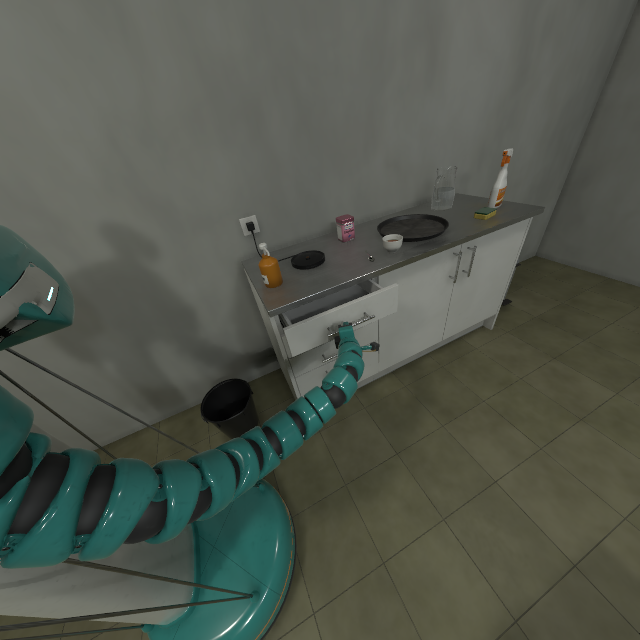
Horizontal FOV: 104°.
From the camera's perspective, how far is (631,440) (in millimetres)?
1161

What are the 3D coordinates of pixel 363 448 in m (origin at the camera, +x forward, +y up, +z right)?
(1.313, -0.676, 0.229)

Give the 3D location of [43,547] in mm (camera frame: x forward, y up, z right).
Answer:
(262, -239, -291)

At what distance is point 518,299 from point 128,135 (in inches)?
103.90

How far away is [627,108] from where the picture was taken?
169.3cm

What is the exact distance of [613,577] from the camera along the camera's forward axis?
85.7cm

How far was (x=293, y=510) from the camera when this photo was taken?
45.12 inches

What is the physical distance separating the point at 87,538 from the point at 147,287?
1140 millimetres

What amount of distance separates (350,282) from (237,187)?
694mm

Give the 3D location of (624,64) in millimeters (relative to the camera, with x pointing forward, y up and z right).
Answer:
(1640, 1679, 2002)

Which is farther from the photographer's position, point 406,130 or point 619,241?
point 619,241

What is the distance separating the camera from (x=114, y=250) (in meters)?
1.076

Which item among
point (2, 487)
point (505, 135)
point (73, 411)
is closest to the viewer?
point (2, 487)

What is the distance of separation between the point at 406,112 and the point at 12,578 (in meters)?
1.980

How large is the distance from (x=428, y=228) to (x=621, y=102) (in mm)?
1869

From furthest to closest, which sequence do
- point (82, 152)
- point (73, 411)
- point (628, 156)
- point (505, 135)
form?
point (628, 156)
point (505, 135)
point (73, 411)
point (82, 152)

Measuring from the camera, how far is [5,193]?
2.843 feet

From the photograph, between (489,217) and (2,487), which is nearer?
(2,487)

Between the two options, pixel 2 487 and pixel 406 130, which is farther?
pixel 406 130

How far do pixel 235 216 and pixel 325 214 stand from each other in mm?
483

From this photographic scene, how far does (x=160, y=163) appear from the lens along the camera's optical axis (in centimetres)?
99.4

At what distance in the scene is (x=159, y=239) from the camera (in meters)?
1.123

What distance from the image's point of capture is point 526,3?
125.8 cm
